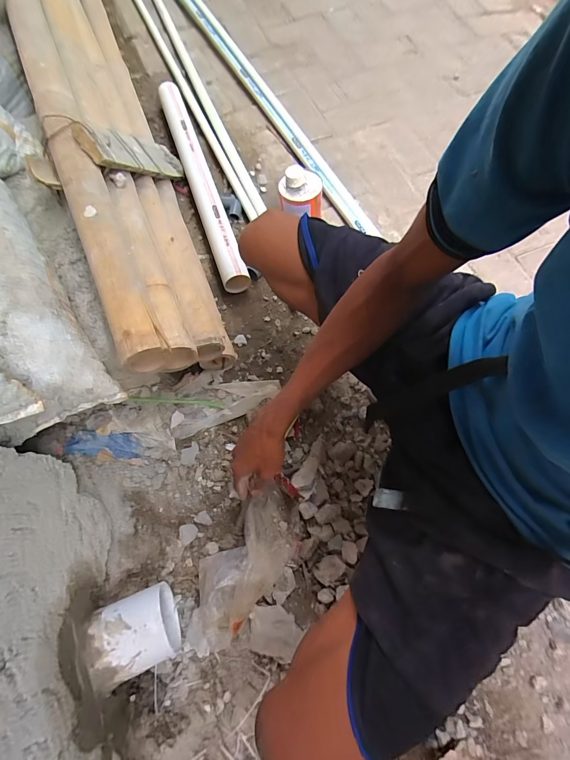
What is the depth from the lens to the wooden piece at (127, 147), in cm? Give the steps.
Edges: (74, 139), (182, 166)
Real size across the line of sight ≈ 22.6 cm
Size in the image = √((182 − 74)² + (166 − 139)²) = 111 px
Focal length ≈ 350 px
Depth = focal length × real size ÷ size in the image = 350 × 22.6 ÷ 111 = 71.3 cm
